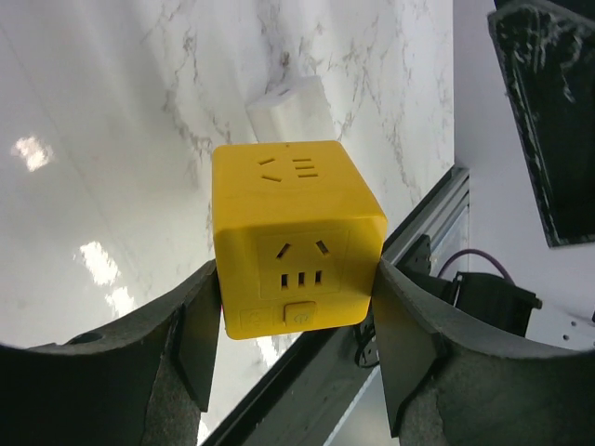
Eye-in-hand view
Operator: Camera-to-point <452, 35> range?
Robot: The estimated depth of point <452, 35> from the camera is 504 millimetres.
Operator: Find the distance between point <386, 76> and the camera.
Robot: The camera sees point <386, 76> at a depth of 381 millimetres.
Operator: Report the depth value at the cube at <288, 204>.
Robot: Relative to the camera, the cube at <288, 204> sits at a depth of 120 millimetres.
